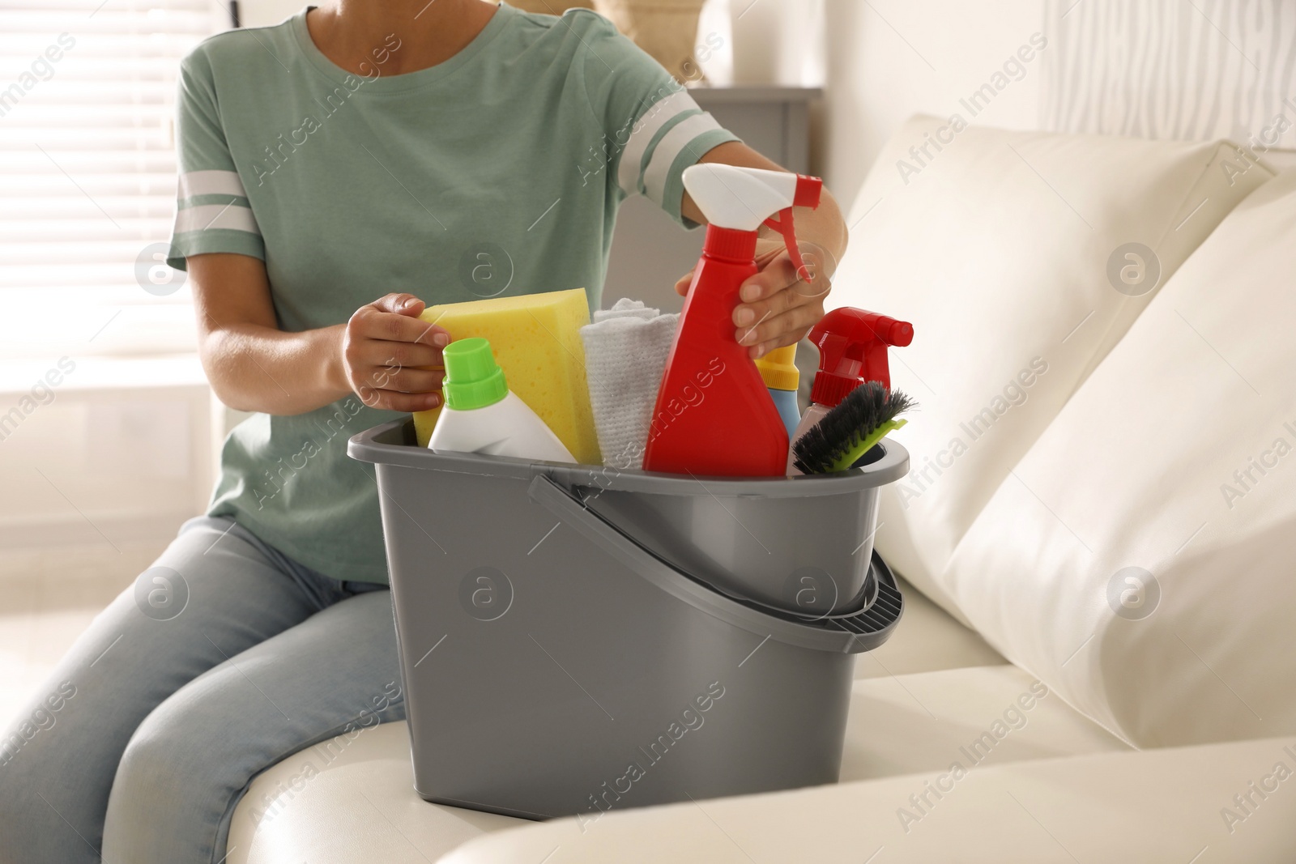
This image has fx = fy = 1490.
The estimated distance from the red spray bottle @ (706, 342) to the white pillow @ (1008, 291) is 0.552 m.
The distance of the white detergent bottle @ (489, 410) from the yellow sponge @ (531, 359) is about 0.062 m.
Between the white pillow @ (1008, 291) and the white detergent bottle @ (489, 410), the greater distance from the camera belongs to the white pillow.
The yellow sponge lies at roughly 1.014 m from the camera.
Between the gray plastic bucket @ (594, 647) and the point at (1174, 63), the nearer to the camera turns out to be the gray plastic bucket @ (594, 647).
